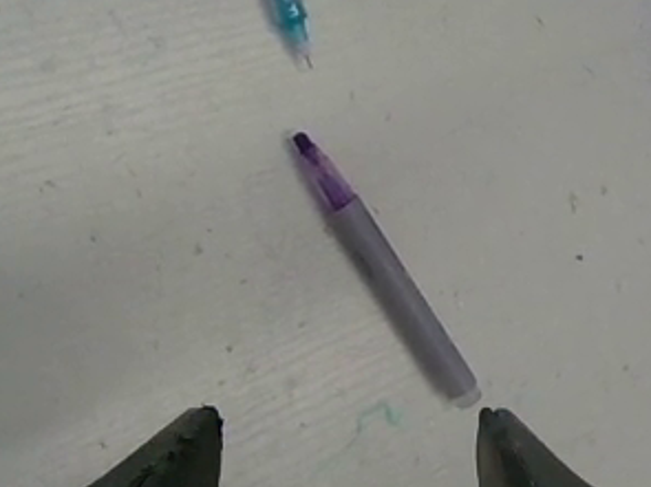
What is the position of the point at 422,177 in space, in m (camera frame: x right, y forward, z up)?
(0.032, 0.283, 0.022)

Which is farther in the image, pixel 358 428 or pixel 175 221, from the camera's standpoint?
pixel 358 428

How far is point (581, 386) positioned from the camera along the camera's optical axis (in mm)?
310

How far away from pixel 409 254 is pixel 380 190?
0.076 feet

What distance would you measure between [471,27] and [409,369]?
11.7cm

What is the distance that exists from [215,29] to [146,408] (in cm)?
11.1

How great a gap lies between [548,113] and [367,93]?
2.80 inches

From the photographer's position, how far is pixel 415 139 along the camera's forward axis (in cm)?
28.1

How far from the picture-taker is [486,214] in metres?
0.29

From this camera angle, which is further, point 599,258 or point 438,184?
point 599,258

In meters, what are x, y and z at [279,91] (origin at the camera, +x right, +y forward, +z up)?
(-0.013, 0.263, 0.046)

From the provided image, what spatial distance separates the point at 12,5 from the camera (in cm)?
23.5

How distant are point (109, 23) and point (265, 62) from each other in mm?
46

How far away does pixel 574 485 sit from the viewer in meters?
0.10

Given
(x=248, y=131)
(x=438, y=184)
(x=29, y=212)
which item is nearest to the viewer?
(x=29, y=212)

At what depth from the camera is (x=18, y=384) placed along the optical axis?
0.24 metres

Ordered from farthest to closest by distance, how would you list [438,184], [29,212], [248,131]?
1. [438,184]
2. [248,131]
3. [29,212]

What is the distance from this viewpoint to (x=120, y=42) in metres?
0.24

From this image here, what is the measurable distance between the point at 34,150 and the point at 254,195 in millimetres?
62

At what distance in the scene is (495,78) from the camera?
11.54 inches

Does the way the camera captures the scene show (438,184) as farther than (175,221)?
Yes

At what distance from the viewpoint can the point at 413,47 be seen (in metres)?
0.28

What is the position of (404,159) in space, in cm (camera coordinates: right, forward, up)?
(2.6, 28.0, 2.7)
